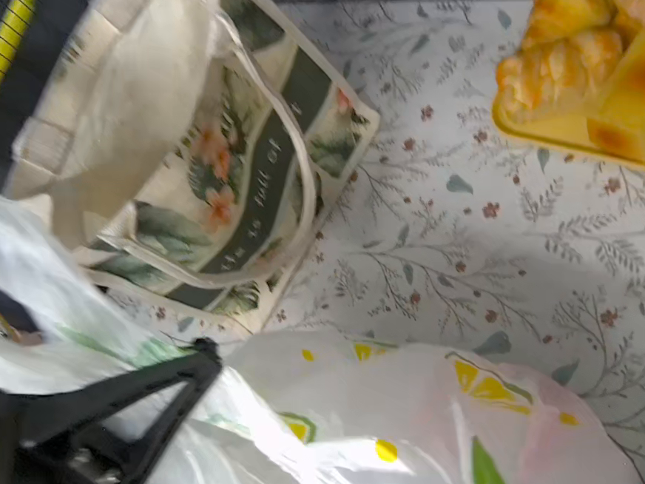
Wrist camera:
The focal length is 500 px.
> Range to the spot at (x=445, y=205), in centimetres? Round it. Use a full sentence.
The camera sees the spot at (x=445, y=205) at a depth of 51 cm.
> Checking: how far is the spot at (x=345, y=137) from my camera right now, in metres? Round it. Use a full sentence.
Looking through the camera, the spot at (x=345, y=137) is about 0.58 m away.
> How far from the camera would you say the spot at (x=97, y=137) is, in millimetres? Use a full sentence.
The spot at (x=97, y=137) is at a depth of 504 mm.
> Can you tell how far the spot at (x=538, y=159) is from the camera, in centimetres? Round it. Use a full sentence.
The distance between the lens and the spot at (x=538, y=159) is 47 cm.
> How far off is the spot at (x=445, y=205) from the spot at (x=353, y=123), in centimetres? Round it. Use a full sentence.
The vector from the spot at (x=353, y=123) to the spot at (x=445, y=205) has a length of 15 cm.
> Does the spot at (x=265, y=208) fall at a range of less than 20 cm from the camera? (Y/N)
N
